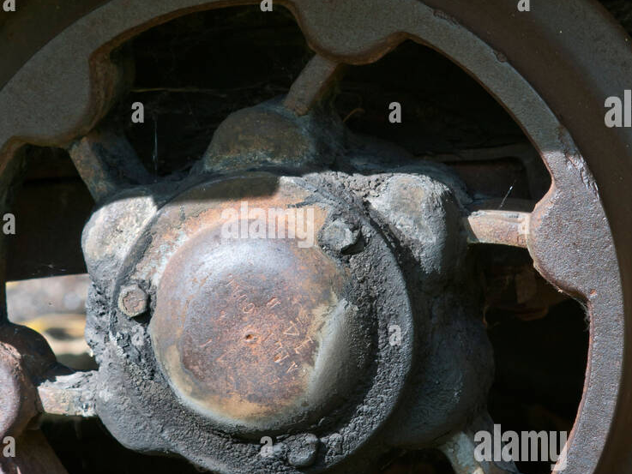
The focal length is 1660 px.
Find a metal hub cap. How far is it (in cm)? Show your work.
Location: (258, 316)
Edge pixels: (242, 200), (273, 430)
Size in the image = √((273 - 242)² + (430 - 200)²) = 232 px
True size ≈ 11.0 cm
Distance from the camera = focal length × true size / size in the image = 1660 × 11.0 / 232 = 78.7 cm
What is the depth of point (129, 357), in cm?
82.2
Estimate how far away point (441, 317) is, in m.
0.809
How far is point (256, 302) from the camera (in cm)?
78.2
